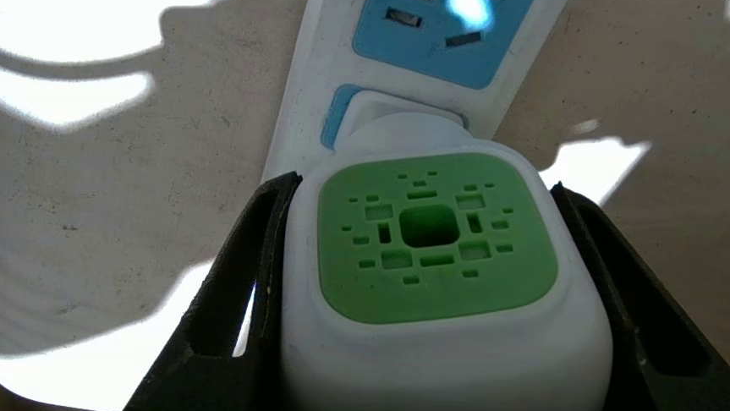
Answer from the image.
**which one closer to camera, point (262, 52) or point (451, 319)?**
point (451, 319)

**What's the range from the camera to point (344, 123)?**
15.8 cm

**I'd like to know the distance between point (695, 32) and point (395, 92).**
9.4 cm

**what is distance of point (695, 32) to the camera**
16.4 cm

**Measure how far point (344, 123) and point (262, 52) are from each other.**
3.1 cm

